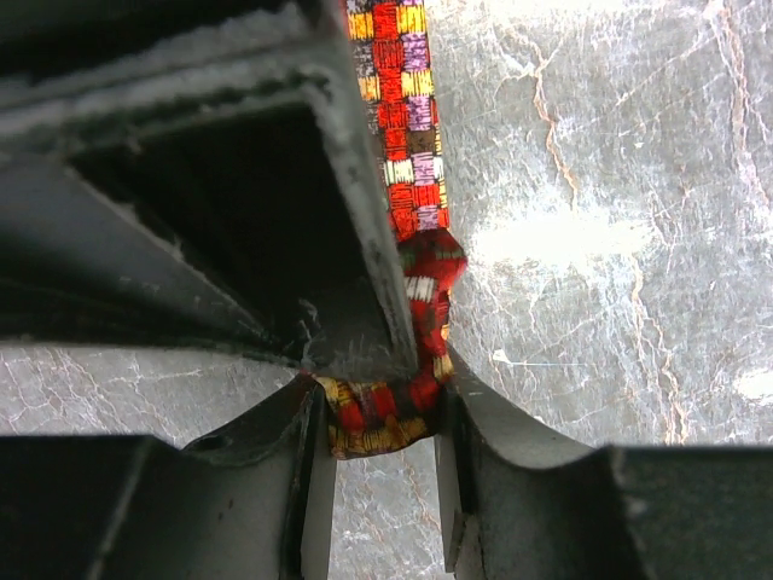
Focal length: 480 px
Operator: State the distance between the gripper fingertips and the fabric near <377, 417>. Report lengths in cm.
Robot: About 4 centimetres.
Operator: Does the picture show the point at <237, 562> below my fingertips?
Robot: Yes.
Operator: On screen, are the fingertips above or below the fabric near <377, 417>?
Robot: Above.
